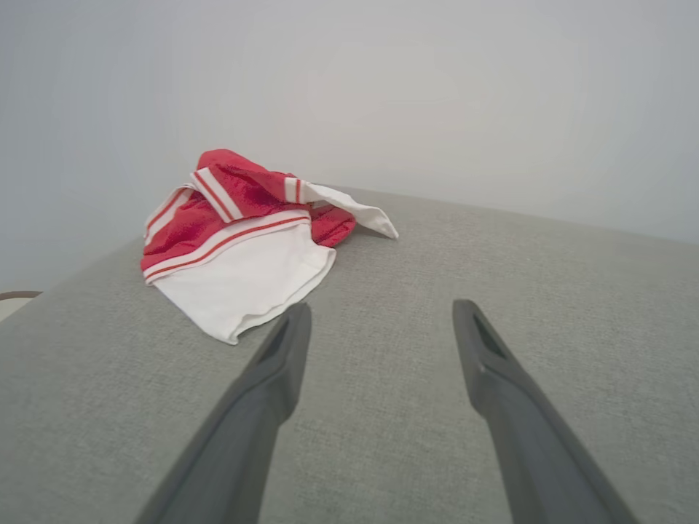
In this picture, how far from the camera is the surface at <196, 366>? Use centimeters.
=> About 26.9 centimeters.
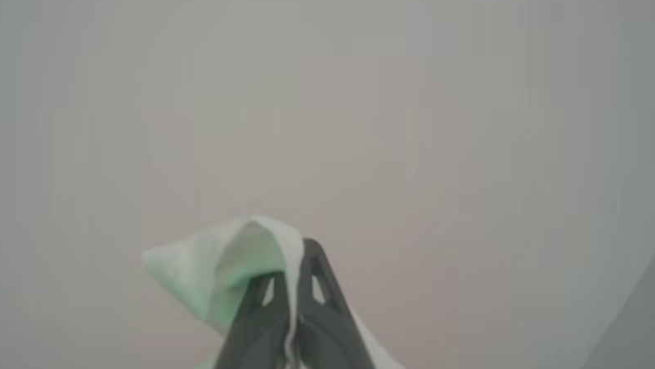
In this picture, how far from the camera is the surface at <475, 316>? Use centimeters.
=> About 39.3 centimeters.
